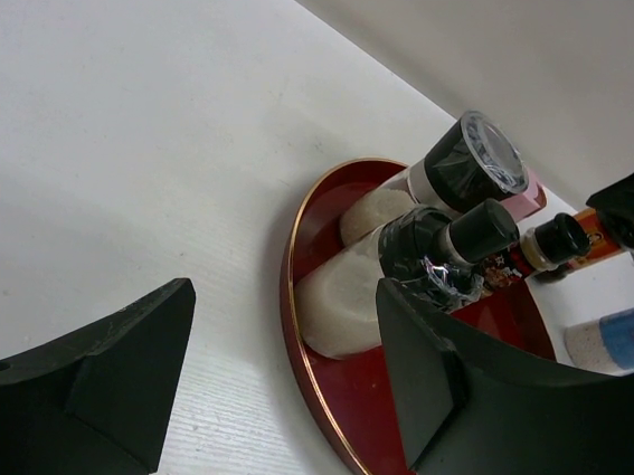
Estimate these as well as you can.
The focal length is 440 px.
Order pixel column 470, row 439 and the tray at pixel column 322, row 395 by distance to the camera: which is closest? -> pixel column 470, row 439
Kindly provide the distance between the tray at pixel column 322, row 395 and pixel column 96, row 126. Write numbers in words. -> twenty-three centimetres
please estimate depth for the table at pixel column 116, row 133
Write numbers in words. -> twenty-eight centimetres
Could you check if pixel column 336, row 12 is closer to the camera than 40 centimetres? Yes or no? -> no
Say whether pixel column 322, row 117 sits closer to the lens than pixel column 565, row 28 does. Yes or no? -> yes
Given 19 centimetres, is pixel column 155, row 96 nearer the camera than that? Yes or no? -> no
